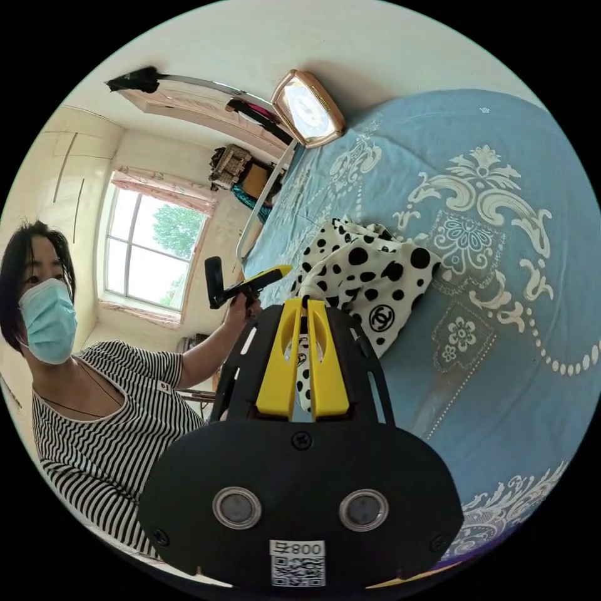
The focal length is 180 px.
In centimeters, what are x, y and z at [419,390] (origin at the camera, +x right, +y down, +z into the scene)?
(16.8, 12.2, 20.6)

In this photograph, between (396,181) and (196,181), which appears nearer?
(396,181)

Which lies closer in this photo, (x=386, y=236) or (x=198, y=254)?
(x=386, y=236)

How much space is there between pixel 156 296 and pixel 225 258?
2.114 m

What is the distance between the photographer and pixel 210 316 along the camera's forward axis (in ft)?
13.642

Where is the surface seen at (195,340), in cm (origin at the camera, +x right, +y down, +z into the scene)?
(-290.6, 91.2, 417.1)

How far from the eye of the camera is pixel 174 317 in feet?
12.274

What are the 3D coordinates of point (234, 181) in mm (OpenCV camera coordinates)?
(-938, -1714, 1947)

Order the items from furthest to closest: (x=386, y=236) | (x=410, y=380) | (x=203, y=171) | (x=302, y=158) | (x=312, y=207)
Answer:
(x=203, y=171), (x=302, y=158), (x=312, y=207), (x=386, y=236), (x=410, y=380)

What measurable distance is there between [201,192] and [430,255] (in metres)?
3.644

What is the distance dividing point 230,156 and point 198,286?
2.852 m

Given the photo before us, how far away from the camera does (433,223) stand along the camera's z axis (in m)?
0.241

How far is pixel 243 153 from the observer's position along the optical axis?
1785mm

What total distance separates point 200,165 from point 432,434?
3976mm

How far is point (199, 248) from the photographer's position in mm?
3200

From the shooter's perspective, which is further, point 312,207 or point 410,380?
point 312,207

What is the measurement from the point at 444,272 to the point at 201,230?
3.877m

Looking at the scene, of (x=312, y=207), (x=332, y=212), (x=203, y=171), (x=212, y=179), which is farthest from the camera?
(x=203, y=171)

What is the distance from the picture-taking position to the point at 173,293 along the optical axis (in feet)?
11.845

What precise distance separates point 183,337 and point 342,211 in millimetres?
5120

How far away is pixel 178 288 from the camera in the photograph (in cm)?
359.2

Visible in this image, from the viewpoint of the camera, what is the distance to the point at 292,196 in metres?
0.847

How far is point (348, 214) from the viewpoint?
444 mm
